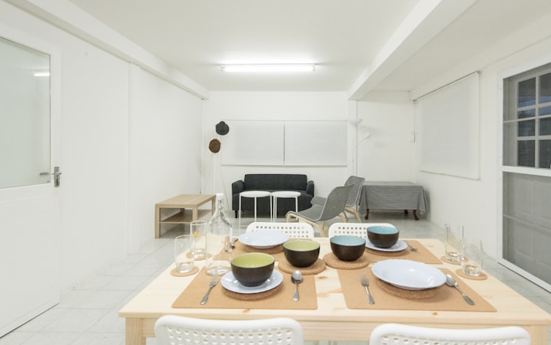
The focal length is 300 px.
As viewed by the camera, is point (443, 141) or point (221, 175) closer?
point (443, 141)

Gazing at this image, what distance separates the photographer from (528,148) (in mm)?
2727

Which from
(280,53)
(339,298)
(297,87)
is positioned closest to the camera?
(339,298)

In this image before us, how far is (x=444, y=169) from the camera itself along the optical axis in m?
4.50

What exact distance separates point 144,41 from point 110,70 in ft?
1.61

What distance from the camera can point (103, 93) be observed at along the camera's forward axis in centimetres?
332

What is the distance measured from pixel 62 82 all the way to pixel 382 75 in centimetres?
355

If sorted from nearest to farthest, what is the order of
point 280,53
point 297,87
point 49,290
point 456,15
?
point 456,15, point 49,290, point 280,53, point 297,87

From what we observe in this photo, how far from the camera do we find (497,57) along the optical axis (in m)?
3.06

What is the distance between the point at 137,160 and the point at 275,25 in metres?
2.33

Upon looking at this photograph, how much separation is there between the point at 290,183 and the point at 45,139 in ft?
13.6

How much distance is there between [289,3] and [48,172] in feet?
7.74

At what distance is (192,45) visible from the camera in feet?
11.8

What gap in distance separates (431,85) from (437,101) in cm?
35

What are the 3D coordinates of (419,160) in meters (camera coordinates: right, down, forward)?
(2.82, -0.24, 5.61)

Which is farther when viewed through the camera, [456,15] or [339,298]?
[456,15]

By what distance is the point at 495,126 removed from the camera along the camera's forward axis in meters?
3.14

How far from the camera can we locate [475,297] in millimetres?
1014

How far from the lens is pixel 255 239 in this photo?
1643 millimetres

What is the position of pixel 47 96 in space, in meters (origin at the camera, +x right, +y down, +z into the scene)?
(-1.77, -0.61, 2.60)

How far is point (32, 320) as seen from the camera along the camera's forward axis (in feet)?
8.16

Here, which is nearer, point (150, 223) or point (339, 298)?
point (339, 298)

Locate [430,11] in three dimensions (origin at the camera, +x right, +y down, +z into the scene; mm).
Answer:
(1168, -1213, 2116)
